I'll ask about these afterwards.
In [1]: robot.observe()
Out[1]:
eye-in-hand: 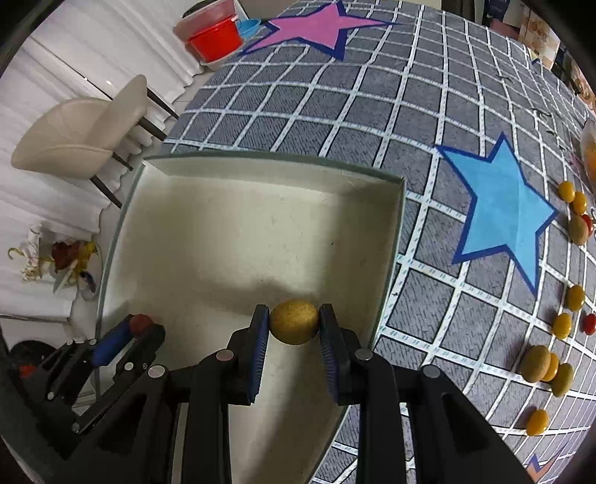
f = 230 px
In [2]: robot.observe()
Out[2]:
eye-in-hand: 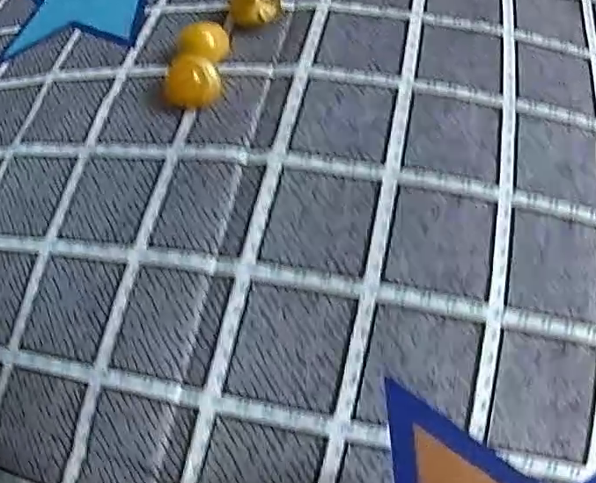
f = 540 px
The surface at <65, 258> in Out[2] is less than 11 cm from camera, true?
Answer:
Nope
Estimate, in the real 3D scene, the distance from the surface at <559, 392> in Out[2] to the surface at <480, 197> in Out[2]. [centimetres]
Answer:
Looks like 6.9 cm.
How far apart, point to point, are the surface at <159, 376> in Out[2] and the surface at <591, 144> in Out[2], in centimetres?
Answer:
Best guess: 17.6 cm.
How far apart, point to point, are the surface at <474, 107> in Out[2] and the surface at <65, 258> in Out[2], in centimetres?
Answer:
That's roughly 16.0 cm.
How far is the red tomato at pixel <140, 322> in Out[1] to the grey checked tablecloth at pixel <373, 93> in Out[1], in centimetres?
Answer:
Looks like 26.9 cm.
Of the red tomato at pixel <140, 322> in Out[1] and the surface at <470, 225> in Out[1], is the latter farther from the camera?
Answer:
Nope
